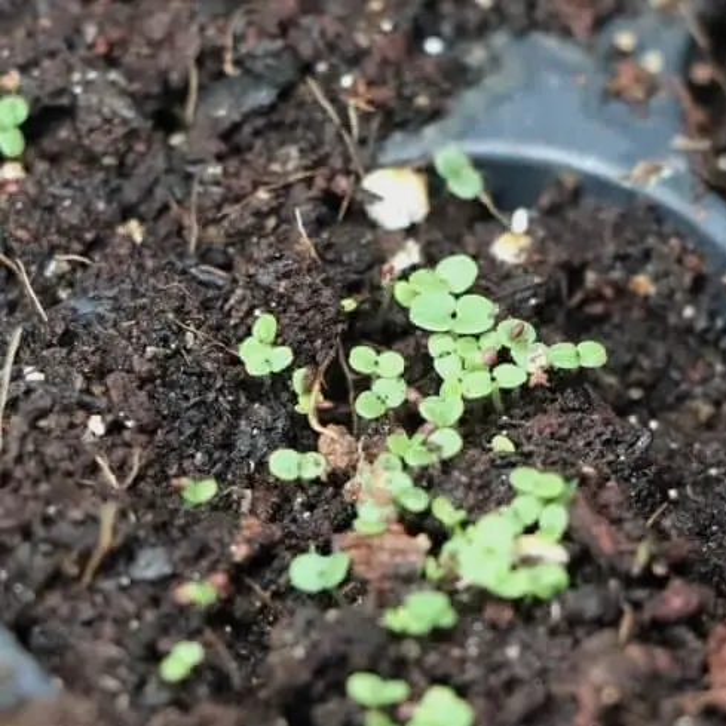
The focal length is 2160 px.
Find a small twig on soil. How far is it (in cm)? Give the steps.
Position in the image: (337, 123)
Edge pixels: (309, 77), (364, 174)
Size in the image = sqrt((364 - 309)**2 + (174 - 77)**2) = 112 px
Real size ~ 1.1 cm
Distance from the camera = focal length * real size / size in the image = 2160 * 1.1 / 112 = 21.2 cm
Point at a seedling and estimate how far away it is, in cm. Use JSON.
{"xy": [422, 613], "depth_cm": 17.3}
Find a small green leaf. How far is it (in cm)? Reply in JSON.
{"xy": [318, 572], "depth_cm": 17.8}
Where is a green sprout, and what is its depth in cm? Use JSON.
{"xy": [438, 279], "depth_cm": 19.7}
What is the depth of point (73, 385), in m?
0.187
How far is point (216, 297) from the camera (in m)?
0.198
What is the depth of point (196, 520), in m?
0.182
